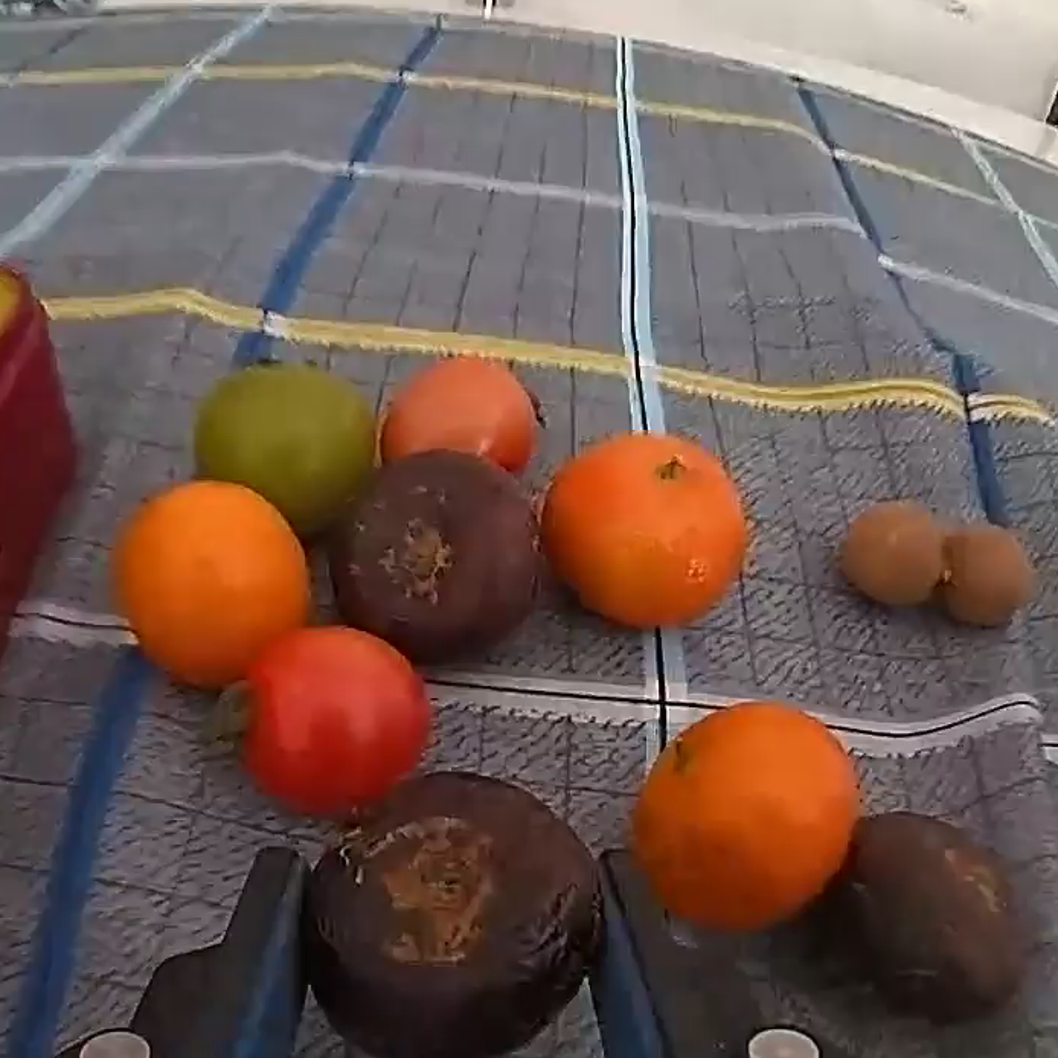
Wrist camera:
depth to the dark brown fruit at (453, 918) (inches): 4
